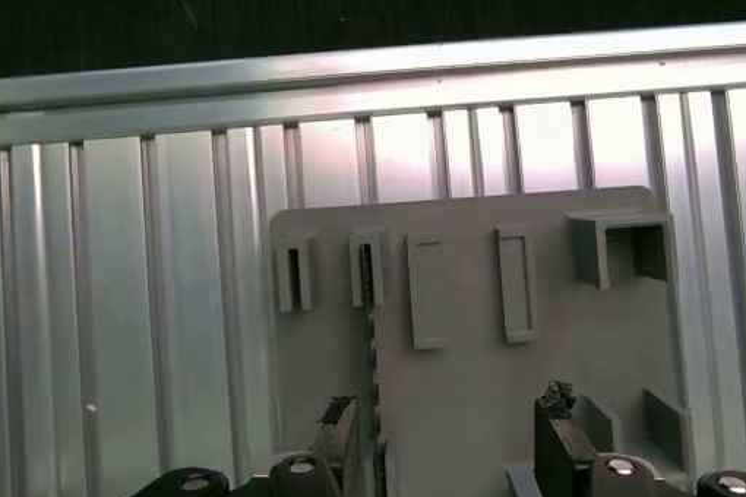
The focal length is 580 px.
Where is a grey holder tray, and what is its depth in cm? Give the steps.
Pixel: (506, 294)
Edges: (279, 369), (677, 342)
Span in pixels = √((677 − 279)² + (369 − 342)²) = 399 px
Actual span ≈ 21.6 cm
Distance = focal length × actual span / span in pixels = 580 × 21.6 / 399 = 31.4 cm
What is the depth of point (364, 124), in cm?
32.2
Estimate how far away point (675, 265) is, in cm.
27.3
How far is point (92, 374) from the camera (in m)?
0.310
